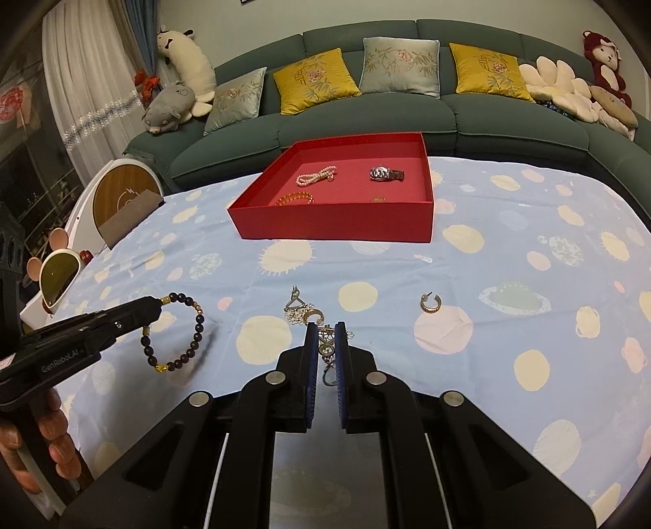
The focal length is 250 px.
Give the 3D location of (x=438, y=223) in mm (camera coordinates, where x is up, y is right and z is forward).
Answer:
(46, 128, 263)

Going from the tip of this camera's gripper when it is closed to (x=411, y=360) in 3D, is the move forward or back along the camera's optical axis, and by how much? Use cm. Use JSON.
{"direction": "forward", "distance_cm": 3.5}

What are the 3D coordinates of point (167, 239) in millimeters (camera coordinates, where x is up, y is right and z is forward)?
(45, -293, 394)

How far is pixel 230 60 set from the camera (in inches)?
49.19

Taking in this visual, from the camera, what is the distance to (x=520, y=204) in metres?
0.255

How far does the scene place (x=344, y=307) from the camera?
0.696 ft

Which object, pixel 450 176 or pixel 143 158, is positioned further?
pixel 143 158

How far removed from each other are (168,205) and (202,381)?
0.515m

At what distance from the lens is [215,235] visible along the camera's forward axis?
0.353m

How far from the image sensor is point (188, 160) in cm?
108.3

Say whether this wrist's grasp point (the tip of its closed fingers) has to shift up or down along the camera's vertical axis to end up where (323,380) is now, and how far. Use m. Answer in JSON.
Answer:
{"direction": "down", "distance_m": 0.049}

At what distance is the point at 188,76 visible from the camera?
1.280m

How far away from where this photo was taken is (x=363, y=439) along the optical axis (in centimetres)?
13.1

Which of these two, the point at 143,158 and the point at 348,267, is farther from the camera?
the point at 143,158

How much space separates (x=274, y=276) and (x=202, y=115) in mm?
1586

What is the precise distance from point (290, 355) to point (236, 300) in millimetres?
169

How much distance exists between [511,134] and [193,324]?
42.01 inches

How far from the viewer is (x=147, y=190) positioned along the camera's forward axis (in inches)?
23.75

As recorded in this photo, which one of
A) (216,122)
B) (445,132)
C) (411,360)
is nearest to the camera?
(411,360)

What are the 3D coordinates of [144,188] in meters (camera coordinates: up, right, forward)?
(0.403, -0.970, 1.035)

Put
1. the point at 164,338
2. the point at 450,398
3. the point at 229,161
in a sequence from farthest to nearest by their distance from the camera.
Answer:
the point at 229,161, the point at 164,338, the point at 450,398

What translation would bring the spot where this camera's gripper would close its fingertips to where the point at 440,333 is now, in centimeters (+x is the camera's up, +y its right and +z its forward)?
(-1.7, 8.7, 4.4)

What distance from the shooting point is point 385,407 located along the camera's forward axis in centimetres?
6.4

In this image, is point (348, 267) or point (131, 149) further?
point (131, 149)

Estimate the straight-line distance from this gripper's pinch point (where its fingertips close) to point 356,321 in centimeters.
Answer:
7.5

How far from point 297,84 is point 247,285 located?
49.41 inches

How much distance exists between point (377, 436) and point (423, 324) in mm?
93
